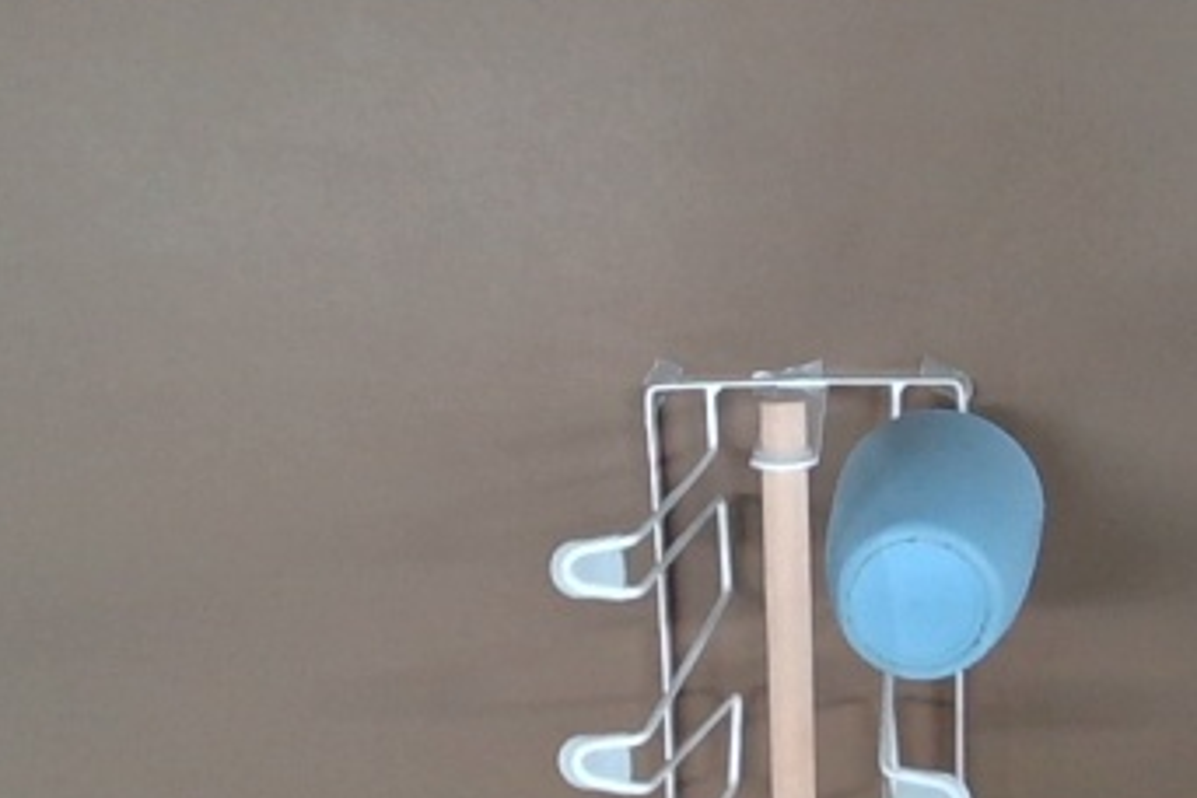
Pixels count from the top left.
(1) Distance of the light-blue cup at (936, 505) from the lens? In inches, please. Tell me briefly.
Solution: Looking through the camera, the light-blue cup at (936, 505) is about 17 inches away.
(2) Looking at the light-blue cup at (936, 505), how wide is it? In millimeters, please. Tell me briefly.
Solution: The light-blue cup at (936, 505) is roughly 67 millimeters across.
